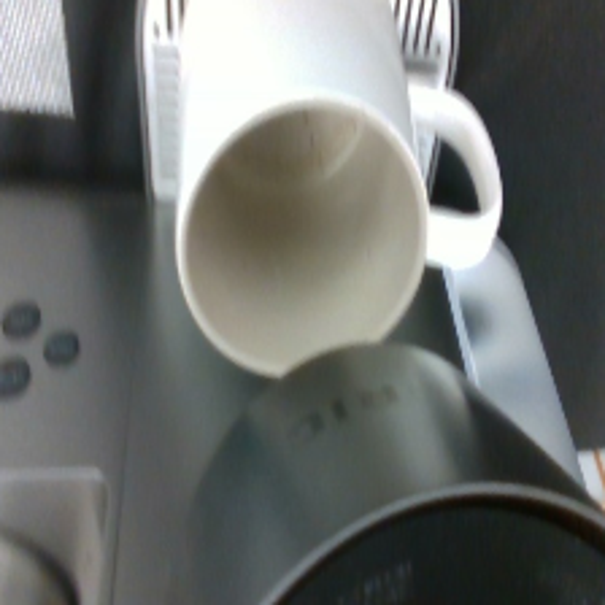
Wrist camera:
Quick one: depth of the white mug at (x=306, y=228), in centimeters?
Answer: The camera is 32.0 cm from the white mug at (x=306, y=228).
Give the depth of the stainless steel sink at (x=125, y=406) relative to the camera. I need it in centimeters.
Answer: That's 28.0 cm.
